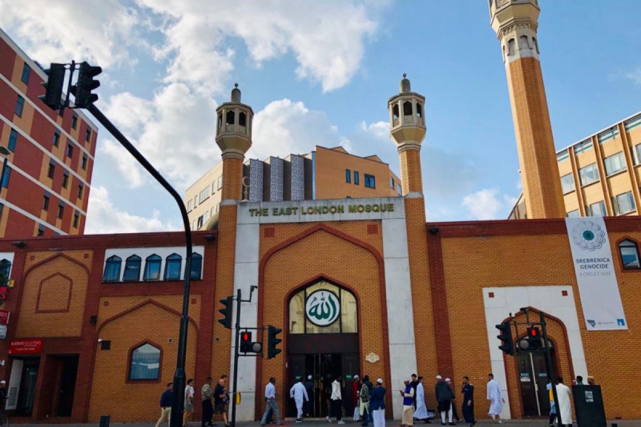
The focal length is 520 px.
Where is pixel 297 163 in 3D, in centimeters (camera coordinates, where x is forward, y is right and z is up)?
(5147, -230, 495)

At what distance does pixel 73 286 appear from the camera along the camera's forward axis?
21094mm

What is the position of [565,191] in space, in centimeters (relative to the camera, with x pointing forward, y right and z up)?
(4594, 2170, 191)

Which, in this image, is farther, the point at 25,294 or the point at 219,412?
the point at 25,294

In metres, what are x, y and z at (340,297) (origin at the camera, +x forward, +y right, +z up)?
(20.25, 0.78, -3.26)

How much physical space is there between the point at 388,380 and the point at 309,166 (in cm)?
3418

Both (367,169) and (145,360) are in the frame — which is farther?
(367,169)

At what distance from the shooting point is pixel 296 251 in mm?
20719

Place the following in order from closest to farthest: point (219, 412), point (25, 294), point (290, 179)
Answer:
1. point (219, 412)
2. point (25, 294)
3. point (290, 179)

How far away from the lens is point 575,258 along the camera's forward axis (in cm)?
1936

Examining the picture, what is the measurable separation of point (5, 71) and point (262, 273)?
26757 millimetres

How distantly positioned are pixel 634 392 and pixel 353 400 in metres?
9.62

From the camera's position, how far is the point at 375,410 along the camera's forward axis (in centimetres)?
1438

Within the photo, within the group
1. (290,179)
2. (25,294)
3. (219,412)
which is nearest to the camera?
(219,412)

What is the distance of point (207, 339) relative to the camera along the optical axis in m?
19.7

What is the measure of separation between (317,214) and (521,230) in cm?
792

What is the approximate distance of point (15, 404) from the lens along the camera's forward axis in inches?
797

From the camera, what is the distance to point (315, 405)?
19.0 m

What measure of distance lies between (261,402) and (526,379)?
9516 millimetres

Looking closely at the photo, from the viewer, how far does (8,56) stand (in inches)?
1400

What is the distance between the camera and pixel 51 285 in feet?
69.6

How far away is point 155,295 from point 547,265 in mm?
15086

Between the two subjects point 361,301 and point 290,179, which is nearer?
point 361,301
